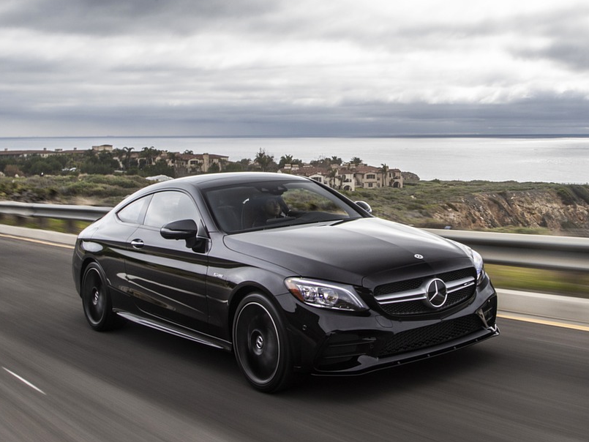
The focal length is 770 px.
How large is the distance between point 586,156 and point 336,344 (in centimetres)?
2617

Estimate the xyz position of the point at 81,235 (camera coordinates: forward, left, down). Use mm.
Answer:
(7807, 2178, 146)

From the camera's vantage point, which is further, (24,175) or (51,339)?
(24,175)

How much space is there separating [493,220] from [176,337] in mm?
21336

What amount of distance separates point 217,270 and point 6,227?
14.7 m

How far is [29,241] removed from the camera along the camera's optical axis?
1617cm

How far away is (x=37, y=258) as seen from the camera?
43.1 ft

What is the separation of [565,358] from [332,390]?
5.96ft

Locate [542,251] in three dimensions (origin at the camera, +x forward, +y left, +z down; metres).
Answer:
(7.73, -2.45, 0.30)

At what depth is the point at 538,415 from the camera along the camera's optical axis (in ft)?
15.0

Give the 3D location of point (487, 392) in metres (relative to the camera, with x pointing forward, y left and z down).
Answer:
(5.00, -1.24, 1.10)

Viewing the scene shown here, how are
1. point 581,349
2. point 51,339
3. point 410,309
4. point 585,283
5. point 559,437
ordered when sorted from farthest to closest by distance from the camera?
1. point 585,283
2. point 51,339
3. point 581,349
4. point 410,309
5. point 559,437

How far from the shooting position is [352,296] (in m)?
4.87

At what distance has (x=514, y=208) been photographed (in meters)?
29.1

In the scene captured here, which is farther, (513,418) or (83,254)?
(83,254)

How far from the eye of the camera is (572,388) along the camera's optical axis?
5060 mm

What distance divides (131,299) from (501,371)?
3221 millimetres

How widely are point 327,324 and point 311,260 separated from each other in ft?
1.49

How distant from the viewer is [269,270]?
516cm

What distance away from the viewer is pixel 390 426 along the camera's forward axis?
4484mm

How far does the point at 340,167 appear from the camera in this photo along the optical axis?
89.7 feet

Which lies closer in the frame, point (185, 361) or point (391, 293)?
point (391, 293)

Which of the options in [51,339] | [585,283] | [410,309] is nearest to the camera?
[410,309]
